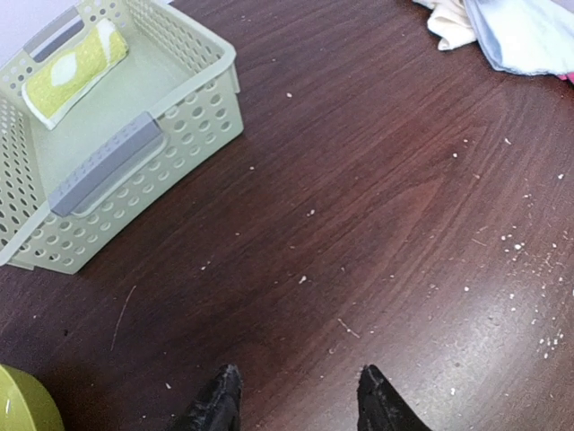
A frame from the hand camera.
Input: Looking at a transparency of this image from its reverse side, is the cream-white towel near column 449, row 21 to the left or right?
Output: left
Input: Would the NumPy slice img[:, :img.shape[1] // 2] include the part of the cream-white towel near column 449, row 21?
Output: no
